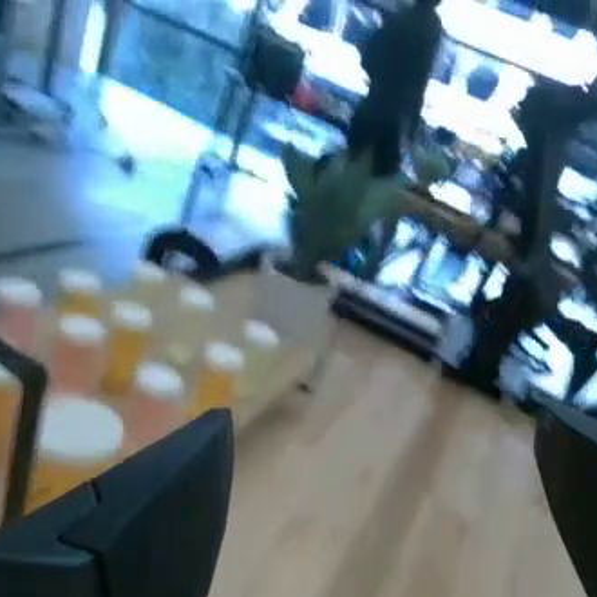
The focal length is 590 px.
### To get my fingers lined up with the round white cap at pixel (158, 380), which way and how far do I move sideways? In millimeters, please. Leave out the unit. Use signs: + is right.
-113

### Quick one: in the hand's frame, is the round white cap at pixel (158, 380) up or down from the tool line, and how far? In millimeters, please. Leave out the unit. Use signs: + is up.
-90

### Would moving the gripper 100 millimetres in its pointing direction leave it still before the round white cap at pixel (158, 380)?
yes

